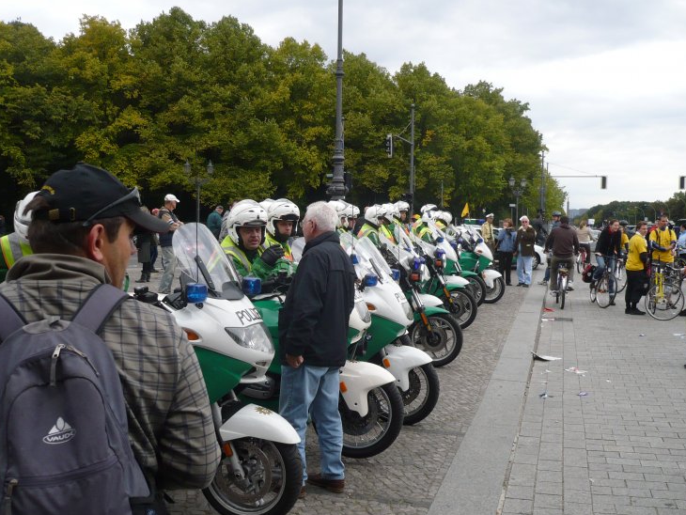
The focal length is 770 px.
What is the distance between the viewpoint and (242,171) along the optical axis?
4230cm

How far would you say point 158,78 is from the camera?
135 feet

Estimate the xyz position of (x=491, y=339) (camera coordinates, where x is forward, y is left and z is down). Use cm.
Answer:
(1097, -213, 118)

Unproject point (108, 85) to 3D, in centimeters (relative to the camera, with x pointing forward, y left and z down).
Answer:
(4174, 1274, -937)

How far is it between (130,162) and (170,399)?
4072 cm

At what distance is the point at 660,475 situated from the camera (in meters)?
5.19

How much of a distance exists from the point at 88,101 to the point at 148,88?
351 centimetres

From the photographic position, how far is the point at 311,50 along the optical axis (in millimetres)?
49810

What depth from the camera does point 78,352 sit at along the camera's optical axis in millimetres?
1534

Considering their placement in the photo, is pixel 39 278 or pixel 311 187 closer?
pixel 39 278

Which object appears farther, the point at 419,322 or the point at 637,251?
the point at 637,251

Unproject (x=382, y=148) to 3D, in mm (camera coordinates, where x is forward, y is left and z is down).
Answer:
(51717, -2685, -7360)

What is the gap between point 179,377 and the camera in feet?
5.96

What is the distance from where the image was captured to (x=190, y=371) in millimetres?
1844

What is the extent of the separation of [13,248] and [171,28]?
41.9 metres

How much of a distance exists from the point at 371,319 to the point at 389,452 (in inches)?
40.0

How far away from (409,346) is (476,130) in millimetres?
53615

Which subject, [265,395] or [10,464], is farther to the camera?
[265,395]

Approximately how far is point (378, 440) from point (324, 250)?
1555mm

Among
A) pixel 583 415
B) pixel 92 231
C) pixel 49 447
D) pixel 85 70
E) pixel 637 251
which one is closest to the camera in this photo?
pixel 49 447

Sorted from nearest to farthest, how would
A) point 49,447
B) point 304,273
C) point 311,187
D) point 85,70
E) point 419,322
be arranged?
point 49,447, point 304,273, point 419,322, point 85,70, point 311,187

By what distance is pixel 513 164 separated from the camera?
66.2m

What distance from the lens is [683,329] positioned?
40.4ft
